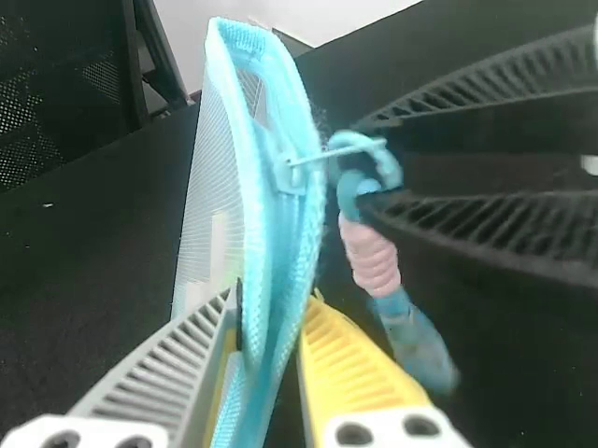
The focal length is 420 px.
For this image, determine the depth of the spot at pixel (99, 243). approximately 15 in
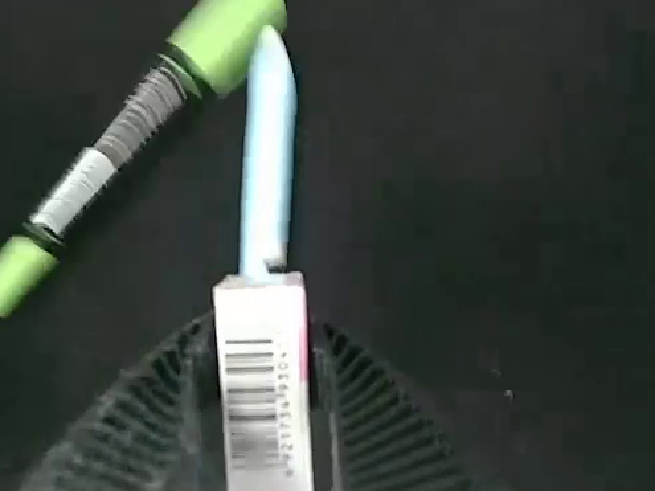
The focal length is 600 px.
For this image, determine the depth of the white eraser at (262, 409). approximately 5 in
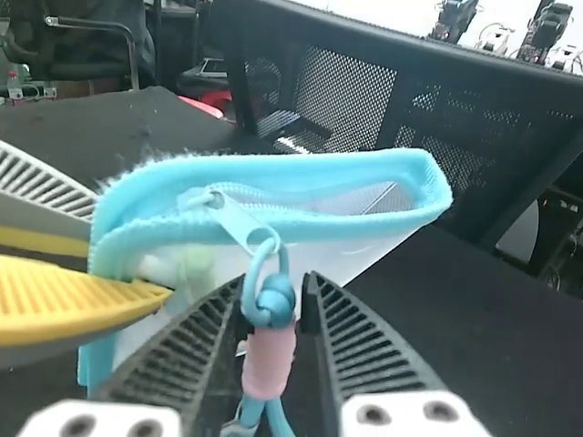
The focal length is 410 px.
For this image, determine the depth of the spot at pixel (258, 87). approximately 23 in
